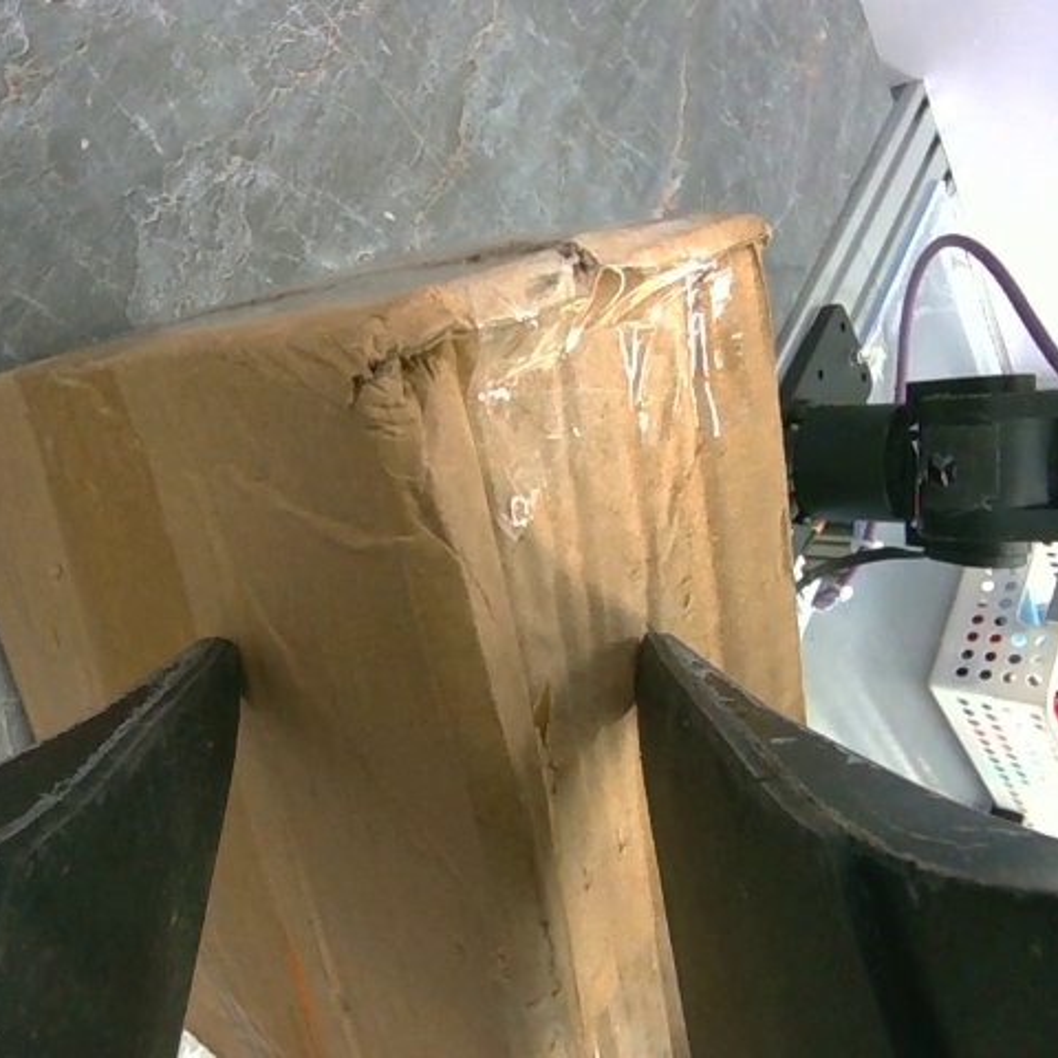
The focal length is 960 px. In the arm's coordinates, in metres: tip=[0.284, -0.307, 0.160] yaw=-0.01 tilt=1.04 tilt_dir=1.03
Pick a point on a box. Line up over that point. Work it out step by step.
Box: pixel (417, 474)
Going straight down, the gripper lands at: (430, 650)
Offset right in the image ~ -0.027 m
Offset up in the image ~ 0.027 m
Image right, in the arm's axes = (cos(yaw), sin(yaw)) = (cos(-0.01), sin(-0.01)) = (1.000, -0.010)
Image up, in the arm's axes = (-sin(yaw), cos(yaw)) = (0.010, 1.000)
Move = offset right * image right + offset up * image up = -0.027 * (1.000, -0.010) + 0.027 * (0.010, 1.000) = (-0.027, 0.027) m
Target = tip + move = (0.284, -0.307) + (-0.027, 0.027) = (0.257, -0.280) m
Distance to move = sqrt((-0.027)**2 + 0.027**2) = 0.038 m
Already lined up (within 0.02 m)? 0.038 >= 0.02, so no
